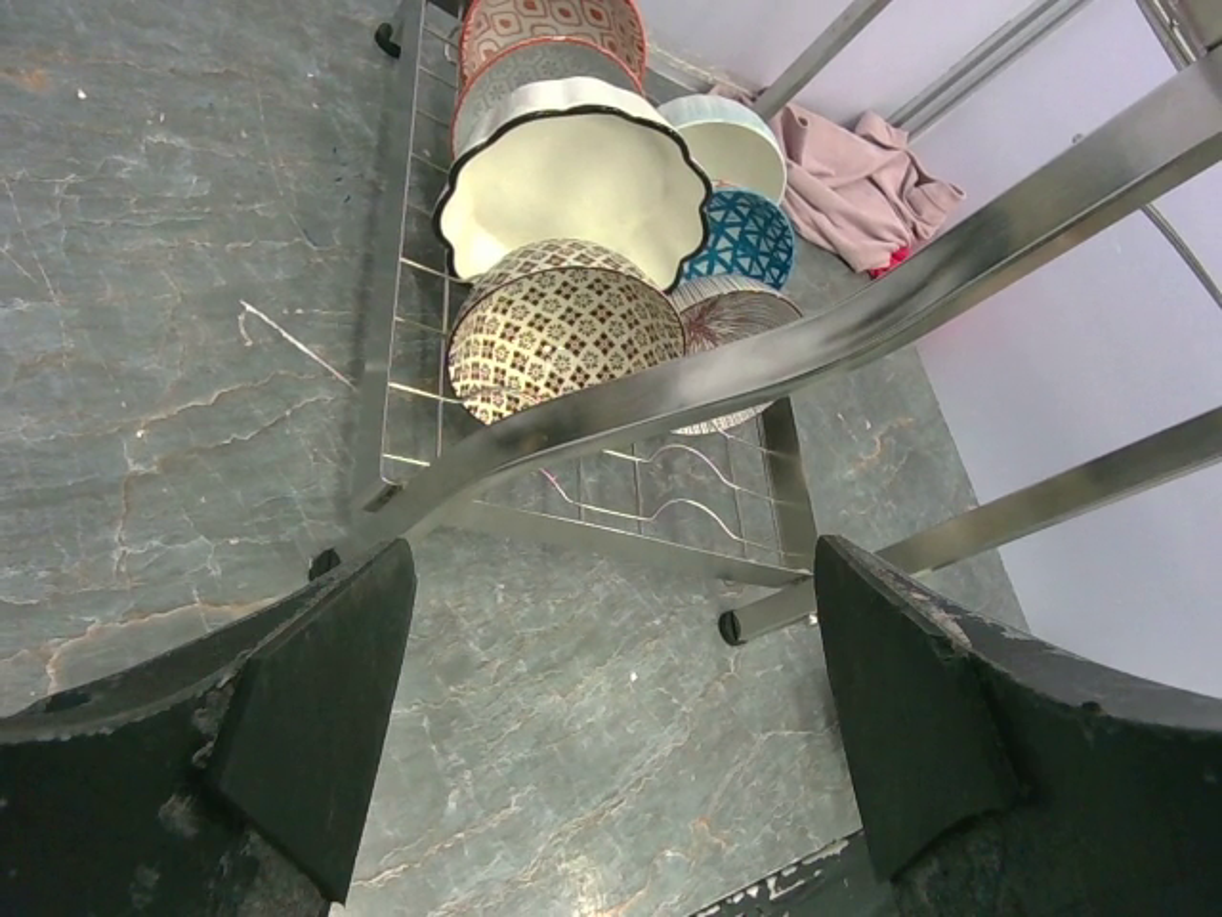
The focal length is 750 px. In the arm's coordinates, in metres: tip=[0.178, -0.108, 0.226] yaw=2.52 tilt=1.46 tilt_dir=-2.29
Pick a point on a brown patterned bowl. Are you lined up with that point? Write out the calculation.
Brown patterned bowl: at (566, 319)
Going straight down, the gripper lands at: (275, 732)
Error right in the picture ~ 0.065 m
Error up in the picture ~ 0.181 m
Picture right, in the arm's axes = (cos(yaw), sin(yaw)) = (cos(2.52), sin(2.52)) = (-0.813, 0.582)
Picture up, in the arm's axes = (-sin(yaw), cos(yaw)) = (-0.582, -0.813)
Move = error right * picture right + error up * picture up = 0.065 * (-0.813, 0.582) + 0.181 * (-0.582, -0.813) = (-0.158, -0.109) m
Target = tip + move = (0.178, -0.108) + (-0.158, -0.109) = (0.020, -0.217) m
Distance to move = sqrt((-0.158)**2 + (-0.109)**2) = 0.192 m
Lined up (within 0.02 m)? 0.192 >= 0.02, so no
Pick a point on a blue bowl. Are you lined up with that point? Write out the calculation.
Blue bowl: at (749, 228)
Going straight down, the gripper lands at: (275, 732)
Error right in the picture ~ 0.183 m
Error up in the picture ~ 0.302 m
Picture right, in the arm's axes = (cos(yaw), sin(yaw)) = (cos(2.52), sin(2.52)) = (-0.813, 0.582)
Picture up, in the arm's axes = (-sin(yaw), cos(yaw)) = (-0.582, -0.813)
Move = error right * picture right + error up * picture up = 0.183 * (-0.813, 0.582) + 0.302 * (-0.582, -0.813) = (-0.325, -0.139) m
Target = tip + move = (0.178, -0.108) + (-0.325, -0.139) = (-0.147, -0.247) m
Distance to move = sqrt((-0.325)**2 + (-0.139)**2) = 0.353 m
Lined up (within 0.02 m)? 0.353 >= 0.02, so no
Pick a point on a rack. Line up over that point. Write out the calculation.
Rack: at (652, 501)
Going straight down, the gripper lands at: (275, 732)
Error right in the picture ~ 0.204 m
Error up in the picture ~ 0.169 m
Picture right, in the arm's axes = (cos(yaw), sin(yaw)) = (cos(2.52), sin(2.52)) = (-0.813, 0.582)
Picture up, in the arm's axes = (-sin(yaw), cos(yaw)) = (-0.582, -0.813)
Move = error right * picture right + error up * picture up = 0.204 * (-0.813, 0.582) + 0.169 * (-0.582, -0.813) = (-0.264, -0.019) m
Target = tip + move = (0.178, -0.108) + (-0.264, -0.019) = (-0.086, -0.127) m
Distance to move = sqrt((-0.264)**2 + (-0.019)**2) = 0.265 m
Lined up before moving (within 0.02 m)? 0.265 >= 0.02, so no
